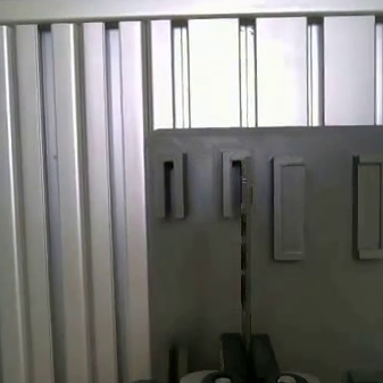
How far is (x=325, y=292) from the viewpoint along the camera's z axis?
0.836ft

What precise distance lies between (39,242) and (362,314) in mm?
196

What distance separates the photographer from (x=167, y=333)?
261 millimetres

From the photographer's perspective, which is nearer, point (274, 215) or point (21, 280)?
point (274, 215)

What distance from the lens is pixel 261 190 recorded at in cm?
25.5

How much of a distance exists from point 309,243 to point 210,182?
2.64 inches

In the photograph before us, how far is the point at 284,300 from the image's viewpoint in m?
0.257

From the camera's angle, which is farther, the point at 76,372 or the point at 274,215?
the point at 76,372

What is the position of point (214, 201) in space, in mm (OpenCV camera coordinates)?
(13, 6, 257)

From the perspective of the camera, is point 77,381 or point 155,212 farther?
point 77,381

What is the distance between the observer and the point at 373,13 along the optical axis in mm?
259

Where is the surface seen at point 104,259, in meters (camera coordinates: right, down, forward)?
(-0.052, 0.041, 0.270)

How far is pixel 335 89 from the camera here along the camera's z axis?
0.260 metres

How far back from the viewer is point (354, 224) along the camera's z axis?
0.250 meters

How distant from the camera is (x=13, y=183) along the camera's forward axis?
0.893 feet

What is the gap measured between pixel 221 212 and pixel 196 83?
0.077m

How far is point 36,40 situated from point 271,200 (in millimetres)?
166
